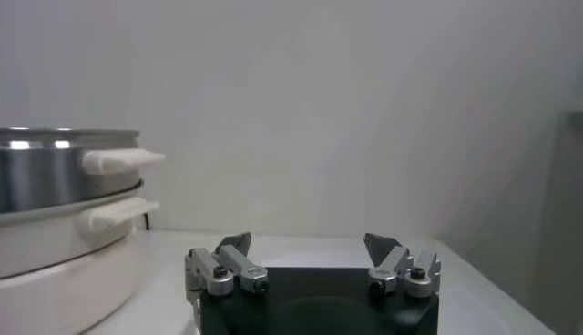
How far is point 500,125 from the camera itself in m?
0.598

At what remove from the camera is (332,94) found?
613 mm

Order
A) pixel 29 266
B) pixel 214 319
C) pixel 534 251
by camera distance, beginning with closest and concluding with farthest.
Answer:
pixel 214 319
pixel 29 266
pixel 534 251

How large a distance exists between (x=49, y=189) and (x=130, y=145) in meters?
0.110

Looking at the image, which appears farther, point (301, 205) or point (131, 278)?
point (301, 205)

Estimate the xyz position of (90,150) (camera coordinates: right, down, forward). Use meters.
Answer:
(-0.212, -0.019, 0.307)

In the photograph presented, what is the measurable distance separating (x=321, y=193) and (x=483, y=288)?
32.8 centimetres

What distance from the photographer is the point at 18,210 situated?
0.849 feet

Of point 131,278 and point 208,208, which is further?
point 208,208

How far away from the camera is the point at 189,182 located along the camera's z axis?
26.01 inches

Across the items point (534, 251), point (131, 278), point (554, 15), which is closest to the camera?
point (131, 278)

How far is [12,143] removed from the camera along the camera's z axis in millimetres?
254

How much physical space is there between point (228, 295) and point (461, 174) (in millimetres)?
611

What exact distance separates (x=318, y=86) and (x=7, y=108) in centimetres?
70.4

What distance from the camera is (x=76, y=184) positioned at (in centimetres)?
29.6

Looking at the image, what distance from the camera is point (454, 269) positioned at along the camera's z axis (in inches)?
19.27

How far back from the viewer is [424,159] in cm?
61.8

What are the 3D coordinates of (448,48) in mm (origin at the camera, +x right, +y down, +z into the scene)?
(303, -237, 584)

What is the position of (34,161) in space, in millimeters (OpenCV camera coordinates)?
(-234, -7, 266)

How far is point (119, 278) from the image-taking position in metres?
0.360

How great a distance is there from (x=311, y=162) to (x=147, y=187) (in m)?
0.375

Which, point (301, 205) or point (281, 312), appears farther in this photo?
point (301, 205)

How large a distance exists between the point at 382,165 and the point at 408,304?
512 mm
